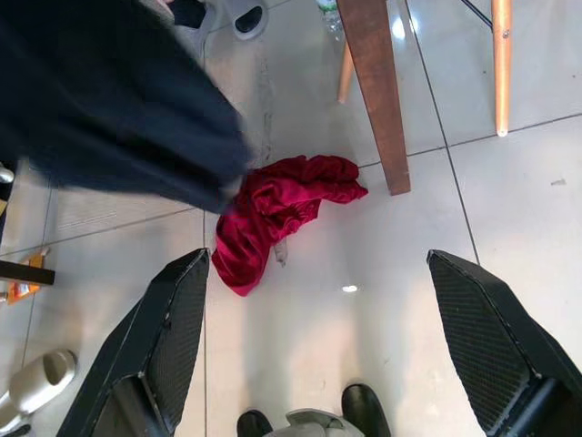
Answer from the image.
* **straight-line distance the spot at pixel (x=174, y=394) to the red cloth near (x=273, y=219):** 0.72m.
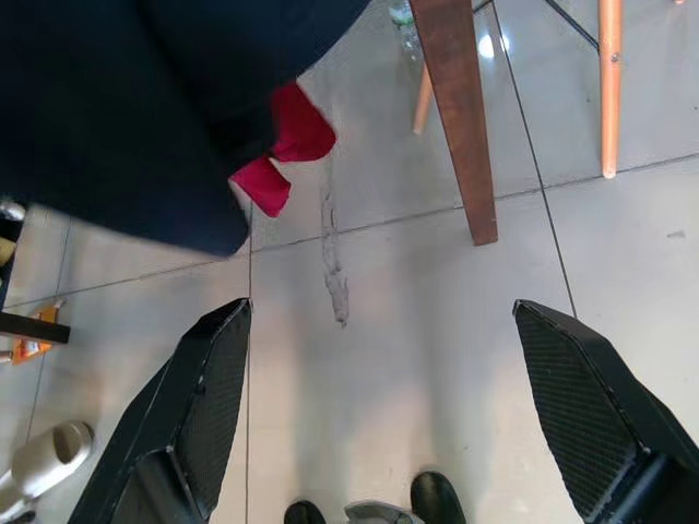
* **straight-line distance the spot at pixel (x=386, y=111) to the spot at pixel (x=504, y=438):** 0.67m.
